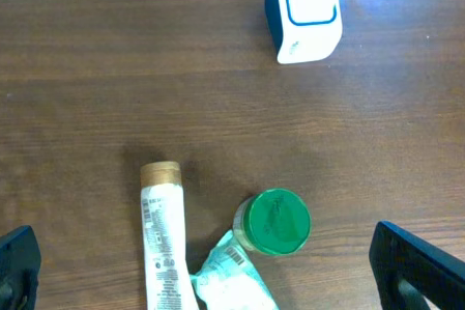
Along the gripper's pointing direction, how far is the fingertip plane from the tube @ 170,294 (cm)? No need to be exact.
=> 16
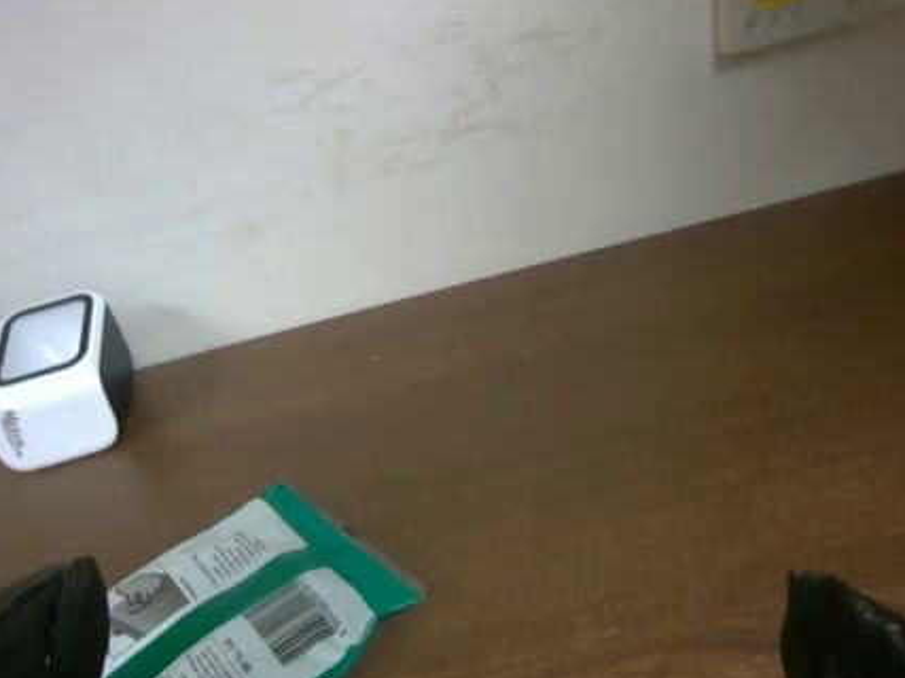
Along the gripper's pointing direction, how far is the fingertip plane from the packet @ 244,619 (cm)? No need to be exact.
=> 16
